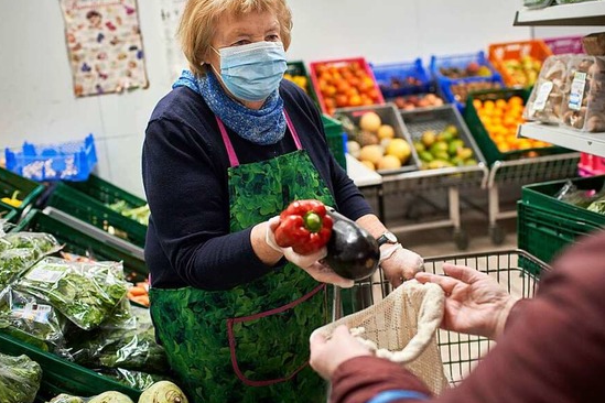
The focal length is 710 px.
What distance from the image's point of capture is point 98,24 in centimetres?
445

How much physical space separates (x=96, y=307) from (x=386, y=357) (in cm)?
142

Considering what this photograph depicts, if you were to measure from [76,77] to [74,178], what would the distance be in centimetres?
77

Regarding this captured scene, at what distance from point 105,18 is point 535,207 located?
9.86 ft

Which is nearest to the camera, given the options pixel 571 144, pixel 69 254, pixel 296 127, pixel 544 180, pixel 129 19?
pixel 296 127

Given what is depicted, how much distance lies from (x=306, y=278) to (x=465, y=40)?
15.8ft

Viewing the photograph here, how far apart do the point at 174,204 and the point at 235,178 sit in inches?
7.0

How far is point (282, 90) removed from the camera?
6.92 ft

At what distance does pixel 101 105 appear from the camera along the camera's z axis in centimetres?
460

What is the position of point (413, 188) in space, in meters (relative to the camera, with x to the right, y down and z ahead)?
(0.83, -0.09, 5.33)

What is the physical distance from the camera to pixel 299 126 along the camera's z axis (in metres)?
2.06

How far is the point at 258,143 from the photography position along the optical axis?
1.89m

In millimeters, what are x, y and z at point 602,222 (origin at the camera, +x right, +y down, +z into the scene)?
(977, 70, 2341)

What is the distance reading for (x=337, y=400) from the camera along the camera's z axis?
1019mm

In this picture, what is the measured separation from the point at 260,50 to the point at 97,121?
120 inches

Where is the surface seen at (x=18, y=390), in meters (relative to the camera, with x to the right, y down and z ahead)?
(-0.78, 0.52, 1.96)

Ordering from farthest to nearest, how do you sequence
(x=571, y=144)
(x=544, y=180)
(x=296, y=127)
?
(x=544, y=180) > (x=571, y=144) > (x=296, y=127)

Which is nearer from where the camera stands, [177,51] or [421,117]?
[177,51]

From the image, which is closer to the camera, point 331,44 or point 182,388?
point 182,388

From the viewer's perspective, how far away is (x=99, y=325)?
7.85ft

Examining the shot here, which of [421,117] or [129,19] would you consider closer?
[129,19]

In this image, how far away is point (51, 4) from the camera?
4409 mm

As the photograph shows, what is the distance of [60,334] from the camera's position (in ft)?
7.24
